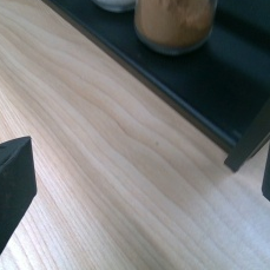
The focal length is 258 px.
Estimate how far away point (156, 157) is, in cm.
18.2
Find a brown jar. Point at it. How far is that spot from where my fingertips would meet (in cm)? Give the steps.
Where the fingertips would meet: at (143, 143), depth ~ 11.2 cm
Brown jar: at (177, 15), depth ~ 19.0 cm
Ahead = object depth - fingertip depth = 19.0 - 11.2 = 7.8 cm
Right of the fingertips ~ 3.1 cm
Down from the fingertips ~ -9.0 cm
Straight-line distance = sqrt(ahead**2 + right**2 + down**2) = sqrt(7.8**2 + 3.1**2 + (-9.0)**2) = 12.3 cm
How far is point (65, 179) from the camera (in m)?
0.17
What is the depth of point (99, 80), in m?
0.22
